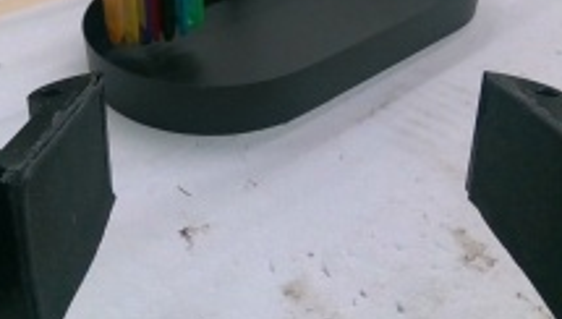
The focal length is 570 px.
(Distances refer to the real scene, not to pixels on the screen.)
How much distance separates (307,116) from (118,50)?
12.7cm

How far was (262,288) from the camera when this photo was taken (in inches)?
8.67

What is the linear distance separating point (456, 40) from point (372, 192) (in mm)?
158

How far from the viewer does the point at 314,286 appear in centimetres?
22.2

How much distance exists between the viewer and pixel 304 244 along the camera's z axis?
23.7 cm

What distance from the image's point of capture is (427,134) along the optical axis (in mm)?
294

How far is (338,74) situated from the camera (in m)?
0.304

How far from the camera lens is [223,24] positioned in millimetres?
375

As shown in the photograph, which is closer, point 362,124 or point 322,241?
point 322,241

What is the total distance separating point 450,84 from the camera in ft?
1.079

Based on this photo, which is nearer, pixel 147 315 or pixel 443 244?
pixel 147 315

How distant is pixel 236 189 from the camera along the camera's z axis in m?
0.259

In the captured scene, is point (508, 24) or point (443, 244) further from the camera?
point (508, 24)

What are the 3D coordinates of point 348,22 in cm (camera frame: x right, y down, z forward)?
(4.6, -9.3, 38.3)

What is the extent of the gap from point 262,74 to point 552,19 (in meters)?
0.213

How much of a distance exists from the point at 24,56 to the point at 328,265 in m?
0.234

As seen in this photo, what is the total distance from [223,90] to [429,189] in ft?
0.346

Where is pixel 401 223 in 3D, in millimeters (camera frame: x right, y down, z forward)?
(50, 27, 248)

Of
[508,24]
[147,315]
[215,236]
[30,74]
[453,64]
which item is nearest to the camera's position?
[147,315]

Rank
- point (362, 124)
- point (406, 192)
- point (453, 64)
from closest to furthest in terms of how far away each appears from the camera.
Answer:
point (406, 192)
point (362, 124)
point (453, 64)

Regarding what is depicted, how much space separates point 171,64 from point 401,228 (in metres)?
0.169

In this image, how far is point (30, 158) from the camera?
0.246 feet

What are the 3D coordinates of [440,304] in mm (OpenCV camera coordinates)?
(58, 53, 219)
